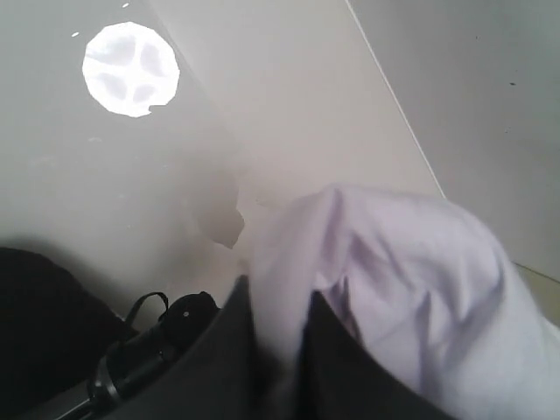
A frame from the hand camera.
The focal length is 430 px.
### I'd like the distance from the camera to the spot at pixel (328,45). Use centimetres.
It's 79.1 centimetres away.

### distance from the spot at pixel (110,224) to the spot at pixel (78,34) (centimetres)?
They're about 26.1 centimetres apart.

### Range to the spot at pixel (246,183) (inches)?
It's about 28.3 inches away.

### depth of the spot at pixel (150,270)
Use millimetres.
About 655 millimetres.

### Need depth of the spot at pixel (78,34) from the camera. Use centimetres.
It's 58.0 centimetres away.

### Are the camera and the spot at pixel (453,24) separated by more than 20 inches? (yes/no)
yes

